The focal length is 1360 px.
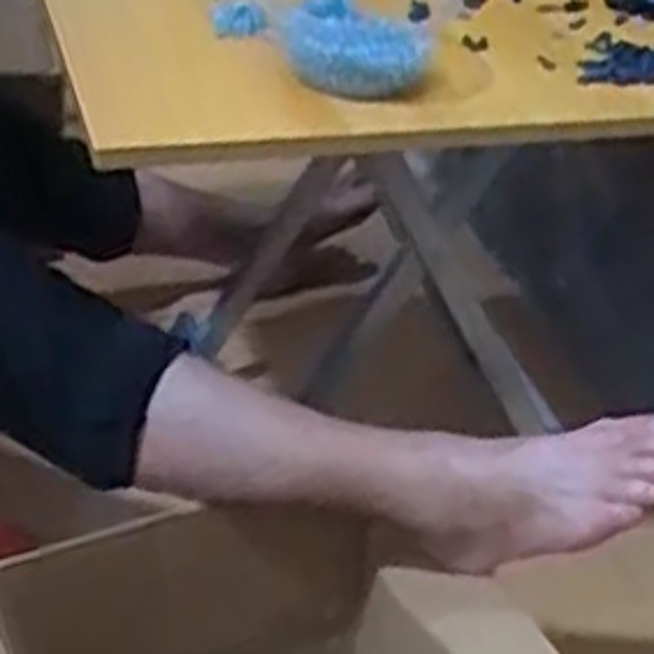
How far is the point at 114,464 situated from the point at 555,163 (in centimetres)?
74.9

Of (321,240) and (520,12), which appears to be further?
(321,240)

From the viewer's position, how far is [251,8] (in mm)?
1017

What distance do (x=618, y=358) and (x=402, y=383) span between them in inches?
15.17

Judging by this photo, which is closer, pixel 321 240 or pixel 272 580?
pixel 272 580

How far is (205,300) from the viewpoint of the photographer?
1.65 m

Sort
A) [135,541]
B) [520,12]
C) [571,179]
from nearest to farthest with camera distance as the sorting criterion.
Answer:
[135,541] < [520,12] < [571,179]

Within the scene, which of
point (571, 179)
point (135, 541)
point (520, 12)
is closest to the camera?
point (135, 541)

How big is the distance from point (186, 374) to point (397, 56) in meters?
0.26

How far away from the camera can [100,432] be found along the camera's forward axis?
0.99 meters

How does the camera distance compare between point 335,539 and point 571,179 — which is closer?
point 335,539

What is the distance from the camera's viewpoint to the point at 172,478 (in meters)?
0.94

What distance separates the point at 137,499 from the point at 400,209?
389 millimetres

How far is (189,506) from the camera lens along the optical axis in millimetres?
937

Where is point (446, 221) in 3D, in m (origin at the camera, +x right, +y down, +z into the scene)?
(0.108, -0.095, 1.221)

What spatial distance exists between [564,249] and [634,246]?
0.282 ft

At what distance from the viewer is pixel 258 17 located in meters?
1.03

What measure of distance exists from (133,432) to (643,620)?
518mm

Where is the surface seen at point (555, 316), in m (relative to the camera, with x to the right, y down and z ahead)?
(0.289, -0.013, 1.704)

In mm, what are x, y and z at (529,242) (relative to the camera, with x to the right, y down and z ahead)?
(247, -103, 1638)

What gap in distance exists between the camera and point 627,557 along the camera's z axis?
1200mm

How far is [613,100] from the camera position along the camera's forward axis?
0.96 metres

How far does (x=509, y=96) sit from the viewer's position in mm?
924
